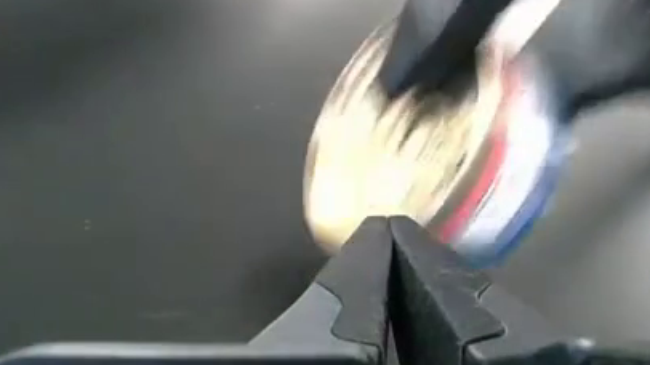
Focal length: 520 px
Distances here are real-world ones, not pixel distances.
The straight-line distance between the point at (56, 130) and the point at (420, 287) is 22 cm.
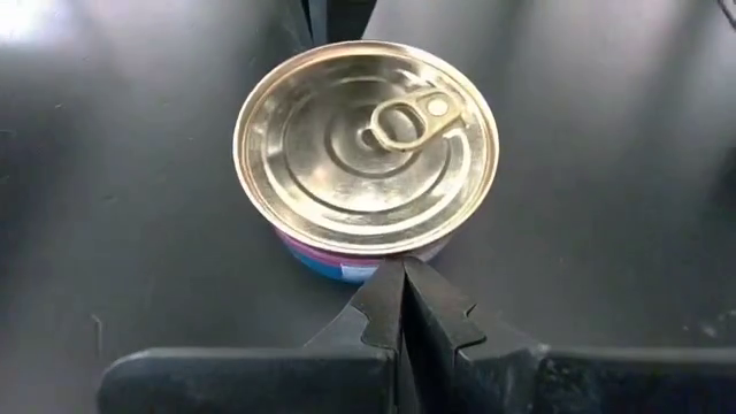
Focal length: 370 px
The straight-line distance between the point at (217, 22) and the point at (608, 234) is 22 cm.
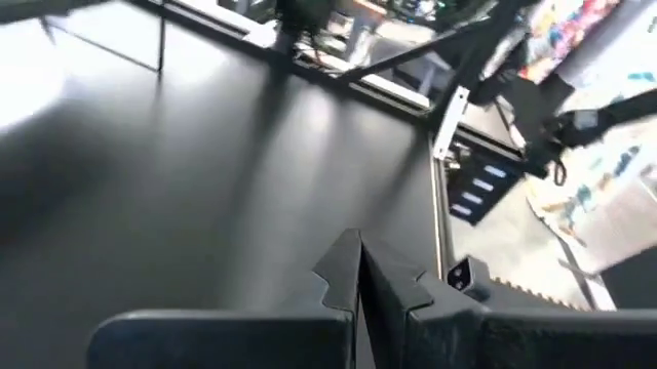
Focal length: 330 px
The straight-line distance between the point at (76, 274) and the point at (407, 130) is 58 cm.
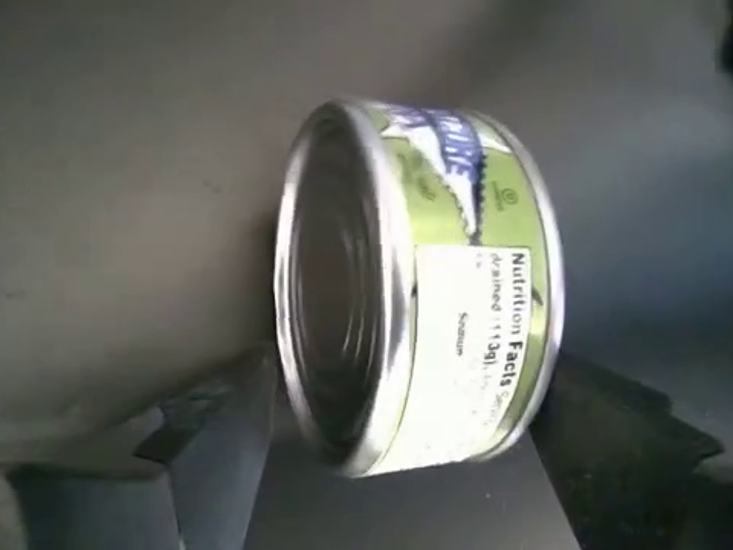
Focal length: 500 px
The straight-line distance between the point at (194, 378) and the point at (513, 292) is 9 cm.
